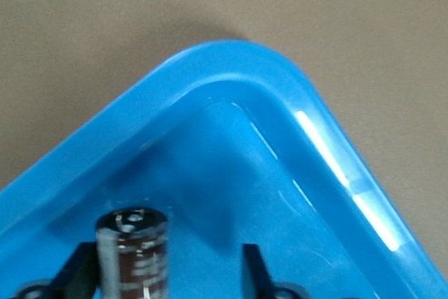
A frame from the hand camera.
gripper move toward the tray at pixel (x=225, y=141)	Right 2.6 cm, then up 6.1 cm, then back 0.4 cm.
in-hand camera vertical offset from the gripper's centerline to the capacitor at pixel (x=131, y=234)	Up 2.8 cm.
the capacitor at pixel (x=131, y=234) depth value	13.4 cm.
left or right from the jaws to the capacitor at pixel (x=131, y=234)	Left.
